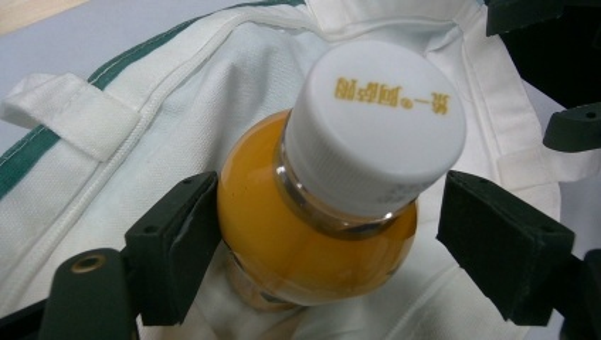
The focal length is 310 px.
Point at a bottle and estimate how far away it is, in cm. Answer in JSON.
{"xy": [330, 167], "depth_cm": 4.4}
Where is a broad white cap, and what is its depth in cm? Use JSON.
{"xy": [374, 133], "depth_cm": 4.8}
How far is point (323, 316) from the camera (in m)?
0.147
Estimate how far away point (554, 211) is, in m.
0.156
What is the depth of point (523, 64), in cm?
33.2
